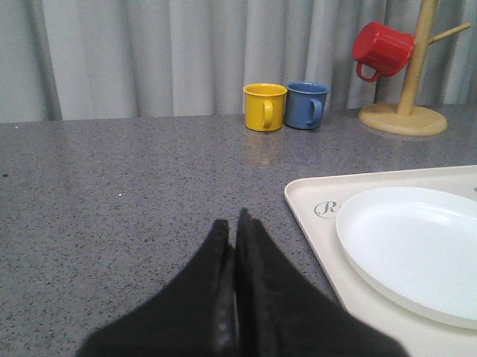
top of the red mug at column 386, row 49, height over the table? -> It reaches 6.5 in.
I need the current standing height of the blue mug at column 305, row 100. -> I'd say 2.7 in.
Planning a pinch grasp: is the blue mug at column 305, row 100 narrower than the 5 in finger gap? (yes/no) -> yes
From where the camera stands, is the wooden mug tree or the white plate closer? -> The white plate, it seems.
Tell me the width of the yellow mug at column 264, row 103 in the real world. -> Somewhere near 2.6 in.
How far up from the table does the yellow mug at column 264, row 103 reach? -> It stands 2.6 in high.
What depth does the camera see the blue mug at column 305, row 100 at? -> Estimated at 24.2 in.
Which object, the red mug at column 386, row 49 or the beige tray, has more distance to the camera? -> The red mug is more distant.
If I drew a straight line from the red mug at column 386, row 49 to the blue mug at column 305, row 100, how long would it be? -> Approximately 5.8 in.
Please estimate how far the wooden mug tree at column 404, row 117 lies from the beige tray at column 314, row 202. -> They're about 13.6 in apart.
